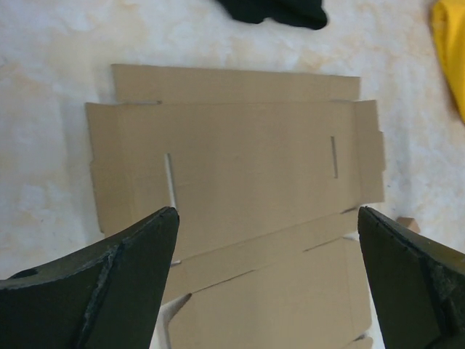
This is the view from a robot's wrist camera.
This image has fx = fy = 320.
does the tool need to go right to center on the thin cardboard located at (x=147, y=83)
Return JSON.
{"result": false}
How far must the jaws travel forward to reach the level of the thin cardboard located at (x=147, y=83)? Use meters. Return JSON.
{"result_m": 0.133}
